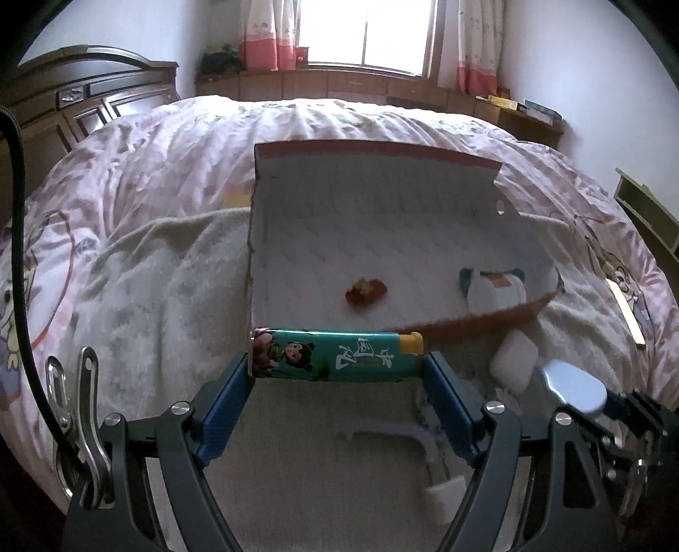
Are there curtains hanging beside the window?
Yes, there are.
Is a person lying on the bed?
No, nobody is lying on the bed.
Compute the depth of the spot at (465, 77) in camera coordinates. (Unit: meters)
~1.83 metres
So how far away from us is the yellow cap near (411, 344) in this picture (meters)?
~0.12 metres
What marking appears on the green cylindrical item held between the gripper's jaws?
It bears a cartoon figure with dark hair and pale stylized lettering.
